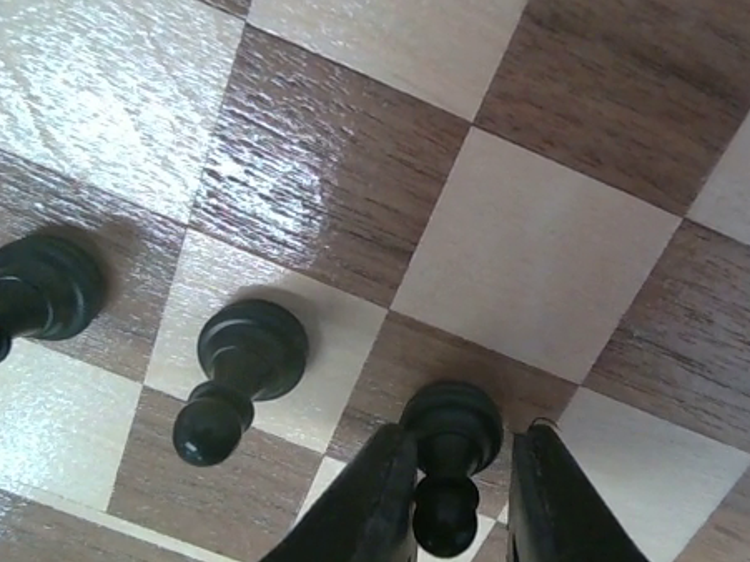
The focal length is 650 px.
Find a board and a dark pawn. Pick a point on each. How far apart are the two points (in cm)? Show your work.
Board: at (537, 251), depth: about 8.9 cm
Dark pawn: at (448, 507), depth: about 8.0 cm
Offset in the image plane: about 3.4 cm
Depth offset = 8.9 - 8.0 = 0.9 cm
Distance = sqrt(offset in the image plane^2 + depth offset^2) = sqrt(3.4^2 + 0.9^2) = 3.5 cm
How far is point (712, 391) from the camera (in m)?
0.096
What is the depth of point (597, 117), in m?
0.082
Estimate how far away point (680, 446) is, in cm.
10.0
